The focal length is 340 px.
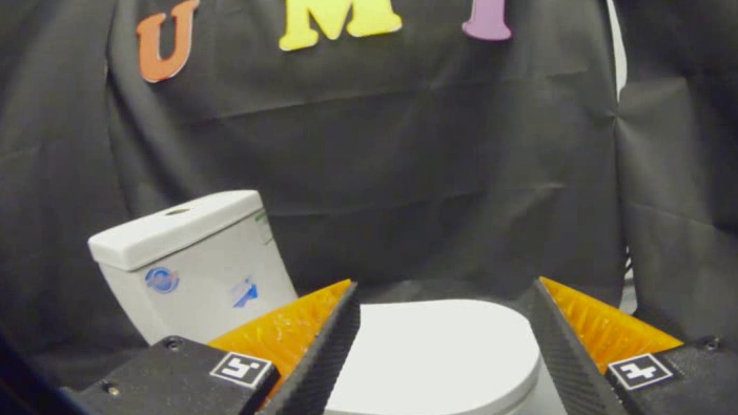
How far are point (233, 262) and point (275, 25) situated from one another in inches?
31.79

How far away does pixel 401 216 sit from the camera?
1134 millimetres

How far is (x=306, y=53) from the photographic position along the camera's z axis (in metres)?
0.915

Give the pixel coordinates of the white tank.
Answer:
(190, 265)

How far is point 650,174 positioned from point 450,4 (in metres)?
0.785

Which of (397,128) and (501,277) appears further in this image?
(501,277)

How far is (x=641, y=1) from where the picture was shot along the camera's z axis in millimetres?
441

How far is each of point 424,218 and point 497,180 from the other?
0.930 feet

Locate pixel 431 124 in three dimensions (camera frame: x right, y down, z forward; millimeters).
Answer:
(186, -287, 985)

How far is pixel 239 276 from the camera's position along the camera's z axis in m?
0.561

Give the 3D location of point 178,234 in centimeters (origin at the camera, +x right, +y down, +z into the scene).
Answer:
(-28.2, 5.8, 43.3)

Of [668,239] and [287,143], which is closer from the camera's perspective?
[668,239]

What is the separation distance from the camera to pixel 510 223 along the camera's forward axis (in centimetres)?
105.9

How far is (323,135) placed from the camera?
103.1 centimetres

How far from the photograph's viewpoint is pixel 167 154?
1.091 meters

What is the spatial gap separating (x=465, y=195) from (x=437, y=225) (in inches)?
5.93

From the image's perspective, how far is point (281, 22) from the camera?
87.7 centimetres

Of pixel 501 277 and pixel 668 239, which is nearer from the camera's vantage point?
pixel 668 239
